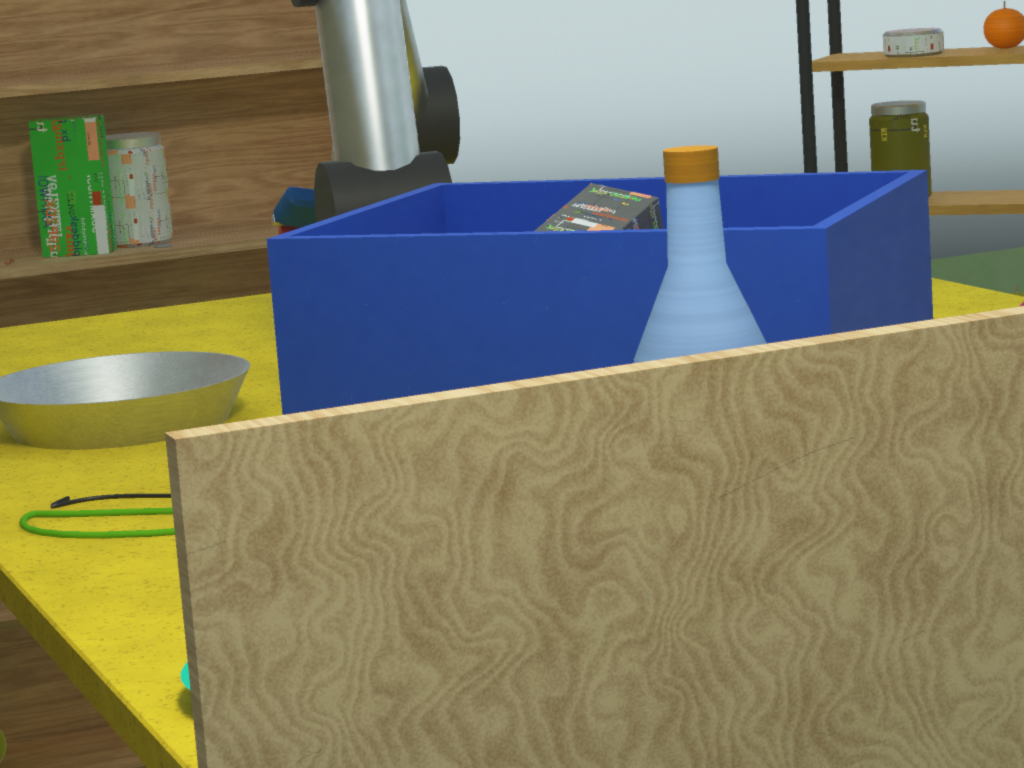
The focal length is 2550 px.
> Quick one: depth of the point at (350, 368), in m?
Roughly 1.78 m from the viewpoint.
> Quick one: depth of the pan seen at (114, 385), in m?
Roughly 2.39 m from the viewpoint.
> Quick one: depth of the point at (362, 76), in m?
Roughly 2.15 m from the viewpoint.
> Quick one: depth of the point at (119, 362), in m?
Roughly 2.40 m from the viewpoint.
> Quick one: depth of the point at (966, 407), in m?
Roughly 1.41 m from the viewpoint.
